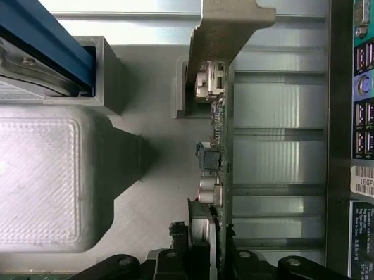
Prompt: point 163,5 further from lens than point 255,6
A. No B. Yes
Response: B

Prompt: Tell me whether point 298,60 is closer to the camera than point 370,133.
A. Yes B. No
Response: B

Prompt: Estimate the distance that separates point 163,5 and point 370,133.
A. 55.4 centimeters B. 29.6 centimeters C. 103.7 centimeters D. 15.8 centimeters
Response: D

Prompt: Please compute the straight-line distance between point 154,36 and point 298,60.
A. 21.8 centimeters B. 10.3 centimeters
Response: B

Prompt: Estimate the camera's range to point 154,36.
A. 19.7 centimeters B. 7.1 centimeters C. 11.8 centimeters
Response: A

Prompt: camera to point 124,113 distance pls
A. 19.1 centimeters B. 9.2 centimeters
Response: A

